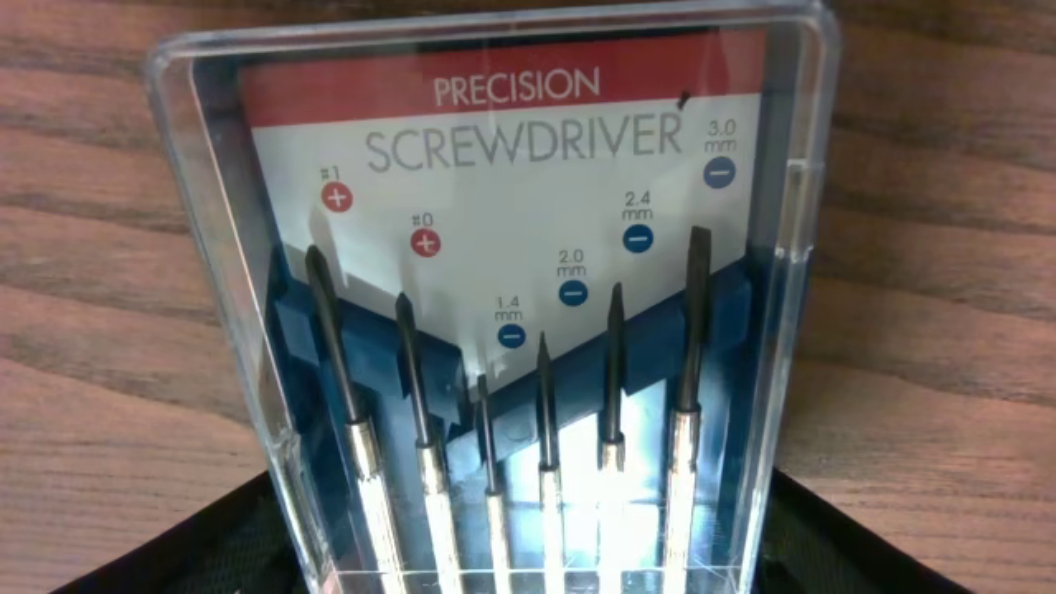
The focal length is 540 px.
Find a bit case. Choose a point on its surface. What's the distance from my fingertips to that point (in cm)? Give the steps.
Where the fingertips would meet: at (526, 487), depth ≈ 9.5 cm
Bit case: at (500, 192), depth ≈ 7.2 cm
Forward = object depth − fingertip depth = 7.2 − 9.5 = -2.3 cm
Right of the fingertips ≈ -0.3 cm
Down from the fingertips ≈ -4.8 cm
Total distance = √(forward² + right² + down²) = √((-2.3)² + (-0.3)² + (-4.8)²) = 5.3 cm
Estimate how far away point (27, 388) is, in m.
0.093
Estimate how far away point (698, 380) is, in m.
0.077
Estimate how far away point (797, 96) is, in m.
0.065
